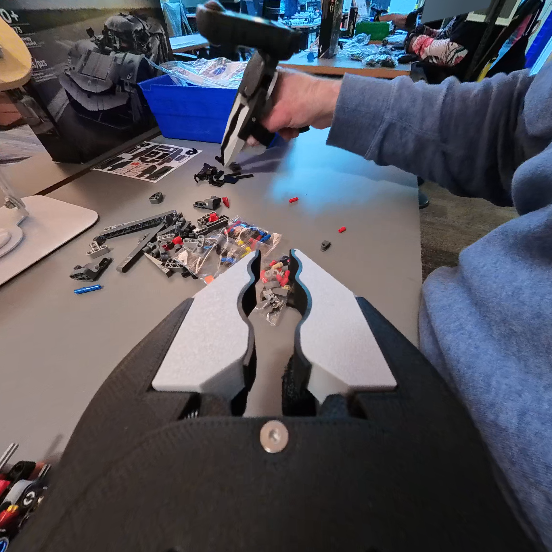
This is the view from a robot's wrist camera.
**Question:** Quick sanity check: the spot at pixel 544,247 more than 7 cm out from the camera?
**Answer:** yes

**Question:** How much further from the lens than the spot at pixel 419,534 is the spot at pixel 114,167? Tell me briefly.
**Answer:** Just about 41.4 cm.

**Question:** For this image, determine the depth of the spot at pixel 515,340. Answer in a sentence.
**Answer:** I'd estimate 13.8 cm.

**Question:** Determine whether the spot at pixel 42,300 is located at a distance greater than 40 cm from the camera.
**Answer:** no

**Question:** Depth to the spot at pixel 136,218, please. Tell me briefly.
**Answer:** 34.0 cm or so.

**Question:** Distance from the spot at pixel 419,534 to the spot at pixel 51,150? Tell me briefly.
**Answer:** About 68.5 cm.

